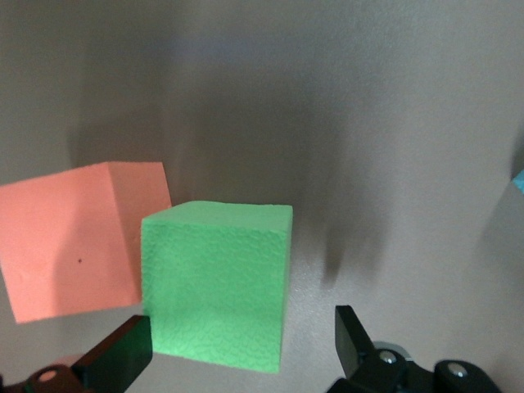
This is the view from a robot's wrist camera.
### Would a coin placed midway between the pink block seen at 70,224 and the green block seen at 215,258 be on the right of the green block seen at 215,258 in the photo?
no

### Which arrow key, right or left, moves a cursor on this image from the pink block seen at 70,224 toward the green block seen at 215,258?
right

